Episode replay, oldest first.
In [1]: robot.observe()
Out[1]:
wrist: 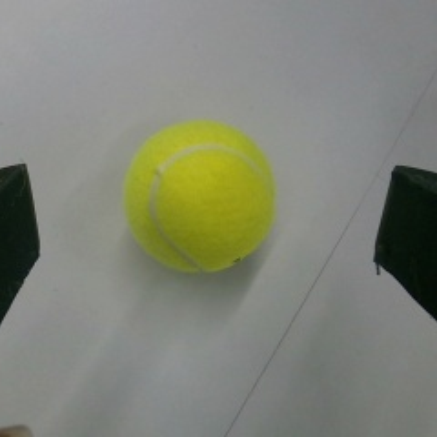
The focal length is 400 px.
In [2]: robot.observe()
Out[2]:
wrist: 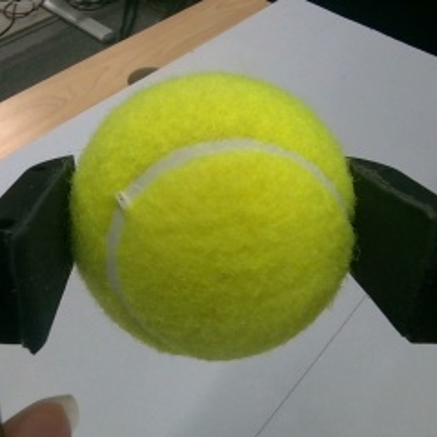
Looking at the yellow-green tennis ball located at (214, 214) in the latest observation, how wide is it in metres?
0.067 meters
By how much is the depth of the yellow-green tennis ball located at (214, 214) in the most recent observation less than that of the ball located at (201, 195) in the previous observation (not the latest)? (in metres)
0.066 meters
